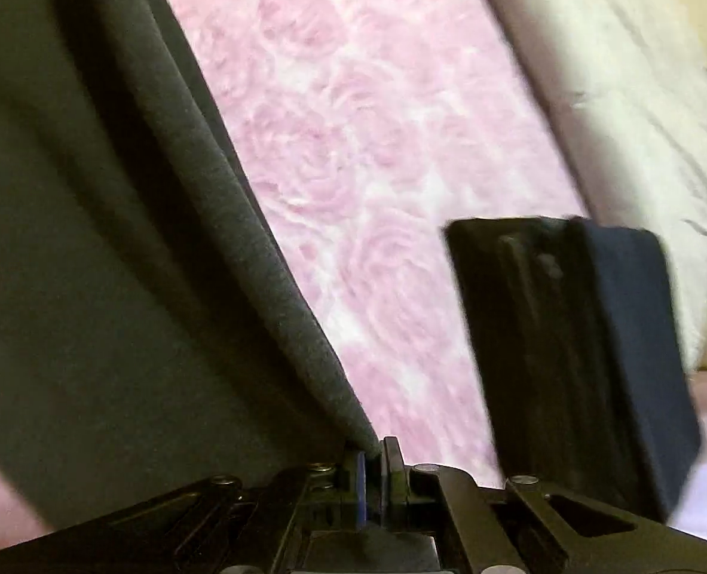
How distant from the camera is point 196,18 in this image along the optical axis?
25.9cm

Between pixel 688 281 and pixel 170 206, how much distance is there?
75.2 cm

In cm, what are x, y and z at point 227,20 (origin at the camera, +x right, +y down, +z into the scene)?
(-9.5, -20.2, 27.5)

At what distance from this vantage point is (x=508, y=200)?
0.442m

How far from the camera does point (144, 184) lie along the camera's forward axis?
0.581 feet

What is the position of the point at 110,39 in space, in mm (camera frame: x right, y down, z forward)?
(-114, -119, 158)

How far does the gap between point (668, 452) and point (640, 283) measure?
0.160m

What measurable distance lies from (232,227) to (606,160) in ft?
1.957

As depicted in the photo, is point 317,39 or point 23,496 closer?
point 23,496

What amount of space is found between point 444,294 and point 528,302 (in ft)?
0.268

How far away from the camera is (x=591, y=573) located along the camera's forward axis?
47 mm

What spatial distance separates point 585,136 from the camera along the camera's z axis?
56.0cm

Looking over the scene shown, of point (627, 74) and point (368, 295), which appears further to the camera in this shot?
point (627, 74)

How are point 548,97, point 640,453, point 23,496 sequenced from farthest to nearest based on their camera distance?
point 548,97 > point 640,453 > point 23,496

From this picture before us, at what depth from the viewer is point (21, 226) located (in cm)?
15.2

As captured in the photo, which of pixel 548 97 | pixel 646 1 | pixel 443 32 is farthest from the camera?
pixel 646 1

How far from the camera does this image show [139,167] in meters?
0.175

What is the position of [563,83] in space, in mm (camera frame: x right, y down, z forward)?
(306, -311, 545)

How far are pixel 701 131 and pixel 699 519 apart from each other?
961 millimetres

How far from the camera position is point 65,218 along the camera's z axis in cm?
16.3

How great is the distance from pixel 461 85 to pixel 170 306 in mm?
395

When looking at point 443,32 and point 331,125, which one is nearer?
point 331,125

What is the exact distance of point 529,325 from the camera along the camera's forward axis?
1.199 ft
